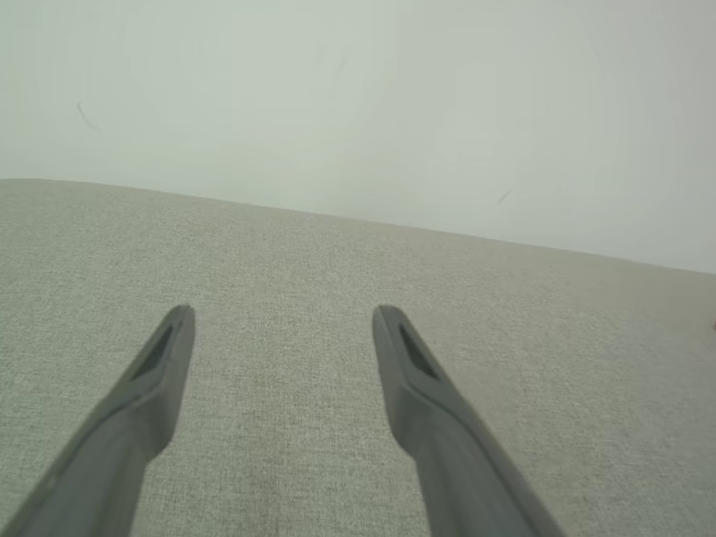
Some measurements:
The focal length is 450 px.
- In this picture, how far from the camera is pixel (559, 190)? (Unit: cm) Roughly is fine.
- 69 centimetres
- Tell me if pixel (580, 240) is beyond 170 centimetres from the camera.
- no
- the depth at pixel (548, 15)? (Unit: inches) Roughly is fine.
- 22 inches
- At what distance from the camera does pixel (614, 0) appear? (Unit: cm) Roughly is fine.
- 57 centimetres
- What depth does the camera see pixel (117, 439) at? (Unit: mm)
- 66 millimetres
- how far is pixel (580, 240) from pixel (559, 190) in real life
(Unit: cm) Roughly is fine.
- 10 centimetres
